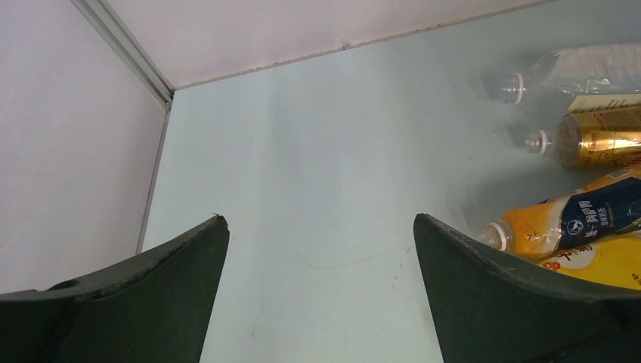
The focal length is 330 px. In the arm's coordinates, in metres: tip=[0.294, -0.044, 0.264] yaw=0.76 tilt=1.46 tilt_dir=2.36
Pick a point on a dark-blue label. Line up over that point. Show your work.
Dark-blue label: at (602, 211)
Going straight down, the gripper lands at: (367, 319)
Offset right in the picture ≈ 0.240 m
Offset up in the picture ≈ 0.080 m
Picture right, in the arm's axes = (cos(yaw), sin(yaw)) = (cos(0.76), sin(0.76)) = (0.725, 0.689)
Picture up, in the arm's axes = (-sin(yaw), cos(yaw)) = (-0.689, 0.725)
Move = offset right × picture right + offset up × picture up = 0.240 × (0.725, 0.689) + 0.080 × (-0.689, 0.725) = (0.119, 0.223) m
Goal = tip + move = (0.294, -0.044) + (0.119, 0.223) = (0.413, 0.179) m
Length of the move = √(0.119² + 0.223²) = 0.253 m
Lined up already (within 0.02 m)? 0.253 ≥ 0.02, so no
